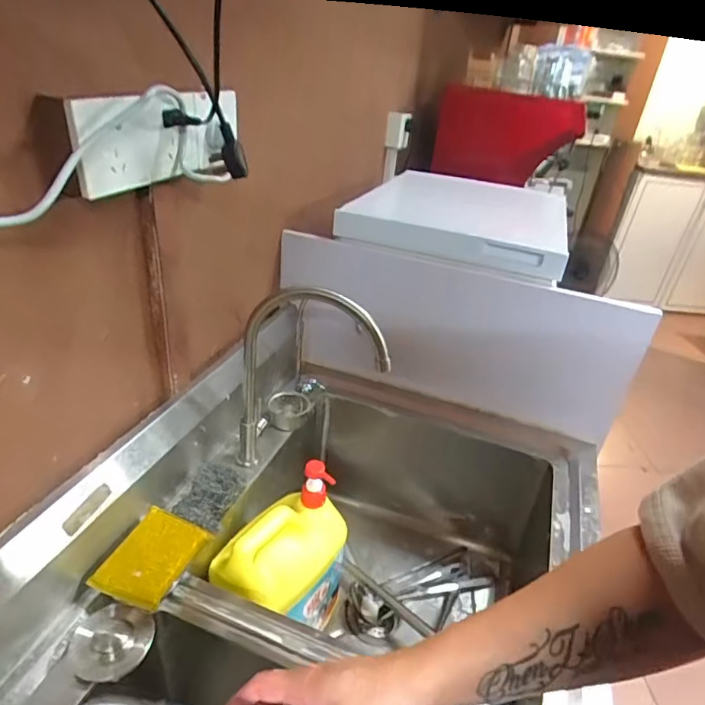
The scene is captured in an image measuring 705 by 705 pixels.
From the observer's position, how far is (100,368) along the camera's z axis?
0.620 metres

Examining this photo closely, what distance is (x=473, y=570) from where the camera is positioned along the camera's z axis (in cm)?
101.3

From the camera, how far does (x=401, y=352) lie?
103.9 cm

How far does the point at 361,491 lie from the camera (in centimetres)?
108.1

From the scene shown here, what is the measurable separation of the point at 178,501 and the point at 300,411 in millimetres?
276

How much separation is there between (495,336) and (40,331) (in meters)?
0.738

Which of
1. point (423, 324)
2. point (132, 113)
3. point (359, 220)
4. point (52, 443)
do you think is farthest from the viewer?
point (423, 324)

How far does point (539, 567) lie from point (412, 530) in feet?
0.846

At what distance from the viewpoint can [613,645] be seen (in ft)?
1.179

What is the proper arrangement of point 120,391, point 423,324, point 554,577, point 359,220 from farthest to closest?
point 423,324
point 359,220
point 120,391
point 554,577

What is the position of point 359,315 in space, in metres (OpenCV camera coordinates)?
(0.009, -0.048, 0.649)

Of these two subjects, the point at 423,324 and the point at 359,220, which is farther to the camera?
the point at 423,324

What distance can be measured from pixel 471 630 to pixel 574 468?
570 mm

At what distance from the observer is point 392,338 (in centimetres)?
102.6

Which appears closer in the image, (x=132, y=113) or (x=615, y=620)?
(x=615, y=620)

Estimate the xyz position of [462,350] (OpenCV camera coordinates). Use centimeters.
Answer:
(21.9, -0.4, 100.0)

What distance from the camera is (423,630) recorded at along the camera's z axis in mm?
815

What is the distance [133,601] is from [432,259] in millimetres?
690

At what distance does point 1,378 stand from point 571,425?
96.2 cm

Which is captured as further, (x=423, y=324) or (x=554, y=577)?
(x=423, y=324)

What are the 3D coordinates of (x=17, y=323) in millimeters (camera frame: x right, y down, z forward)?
(-339, -29, 510)

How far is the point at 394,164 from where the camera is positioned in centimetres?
158.9

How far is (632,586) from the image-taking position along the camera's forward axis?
0.369 metres
